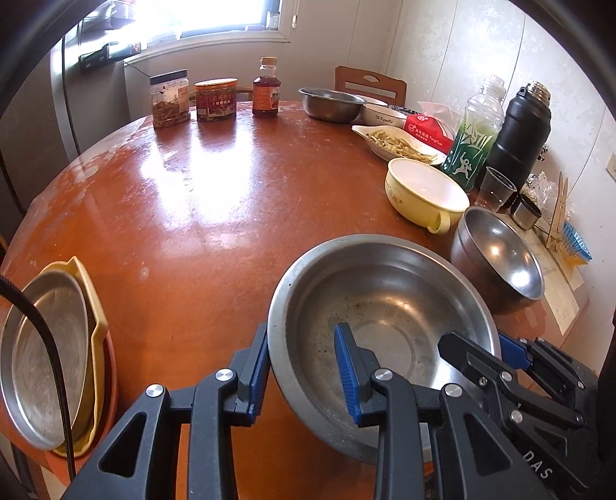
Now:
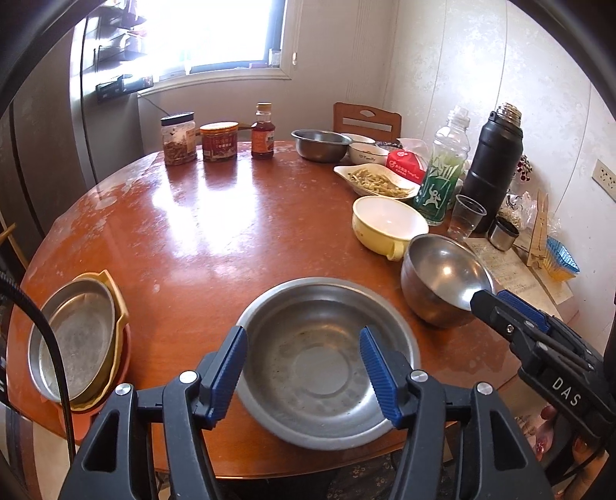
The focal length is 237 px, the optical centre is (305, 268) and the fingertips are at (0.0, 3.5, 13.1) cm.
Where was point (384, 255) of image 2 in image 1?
[425, 227]
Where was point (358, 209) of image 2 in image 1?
[394, 171]
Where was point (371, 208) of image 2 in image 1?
[405, 172]
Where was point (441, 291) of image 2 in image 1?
[499, 272]
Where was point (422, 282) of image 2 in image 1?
[485, 260]
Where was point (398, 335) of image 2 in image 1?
[473, 313]
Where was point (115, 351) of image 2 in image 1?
[94, 378]
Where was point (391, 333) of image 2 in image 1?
[464, 311]
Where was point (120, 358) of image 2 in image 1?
[104, 383]
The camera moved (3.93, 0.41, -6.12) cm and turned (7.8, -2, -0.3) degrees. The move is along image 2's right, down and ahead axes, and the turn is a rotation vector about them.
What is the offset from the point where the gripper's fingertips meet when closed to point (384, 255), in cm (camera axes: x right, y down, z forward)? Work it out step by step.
In image 1: (425, 227)
Lens distortion: too large to triangulate
Depth ~ 30.7 cm
Right of the camera ~ 10.6 cm
Down from the camera ~ -1.8 cm
From the fingertips = (right, down, depth) - fingertips = (10.6, -1.8, 30.7) - (0.0, 3.5, 13.1) = (10.6, -5.3, 17.6) cm
Between the fingers? no
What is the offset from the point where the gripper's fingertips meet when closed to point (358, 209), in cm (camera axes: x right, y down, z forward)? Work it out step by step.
In image 1: (394, 171)
Lens distortion: too large to triangulate
Depth ~ 32.7 cm
Right of the camera ~ 7.6 cm
Down from the camera ~ -8.6 cm
From the fingertips = (right, down, depth) - fingertips = (7.6, -8.6, 32.7) - (0.0, 3.5, 13.1) = (7.6, -12.1, 19.6) cm
Between the fingers? no
